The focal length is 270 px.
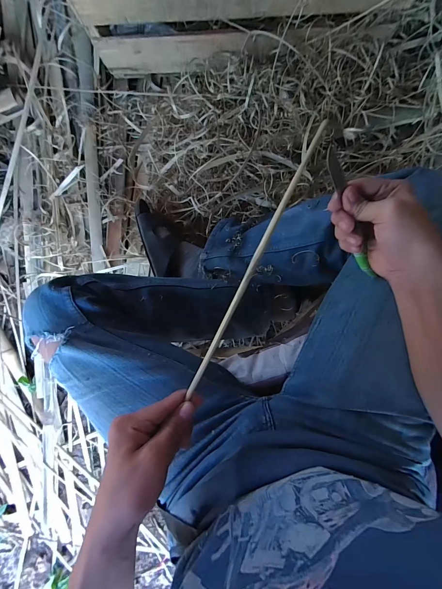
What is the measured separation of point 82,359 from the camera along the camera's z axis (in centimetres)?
39.6

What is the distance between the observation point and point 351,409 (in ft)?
1.08

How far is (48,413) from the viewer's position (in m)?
0.70

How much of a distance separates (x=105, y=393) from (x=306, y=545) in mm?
293

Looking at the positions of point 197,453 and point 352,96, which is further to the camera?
point 352,96

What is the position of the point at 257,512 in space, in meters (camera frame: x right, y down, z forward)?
(0.034, 0.205, 0.257)

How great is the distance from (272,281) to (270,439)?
279 millimetres

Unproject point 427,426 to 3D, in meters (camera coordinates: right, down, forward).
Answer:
(0.254, 0.162, 0.336)

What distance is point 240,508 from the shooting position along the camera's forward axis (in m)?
0.26

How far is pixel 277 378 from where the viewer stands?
444 millimetres

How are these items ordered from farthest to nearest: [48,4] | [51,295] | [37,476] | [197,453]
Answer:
[37,476], [48,4], [51,295], [197,453]

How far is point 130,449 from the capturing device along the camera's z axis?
0.24 m

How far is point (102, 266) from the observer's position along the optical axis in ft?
2.21

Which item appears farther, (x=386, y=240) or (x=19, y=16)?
(x=19, y=16)

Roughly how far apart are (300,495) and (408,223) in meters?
0.28

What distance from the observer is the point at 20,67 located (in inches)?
23.68

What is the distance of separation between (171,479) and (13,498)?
0.70 meters

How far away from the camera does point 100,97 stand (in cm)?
64.1

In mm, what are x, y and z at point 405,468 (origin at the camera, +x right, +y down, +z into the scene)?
(217, 205, 322)

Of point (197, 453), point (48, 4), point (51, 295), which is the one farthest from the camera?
point (48, 4)

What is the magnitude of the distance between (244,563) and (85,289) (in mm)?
391

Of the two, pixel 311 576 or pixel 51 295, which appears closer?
pixel 311 576

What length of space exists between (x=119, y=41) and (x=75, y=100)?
0.18 m
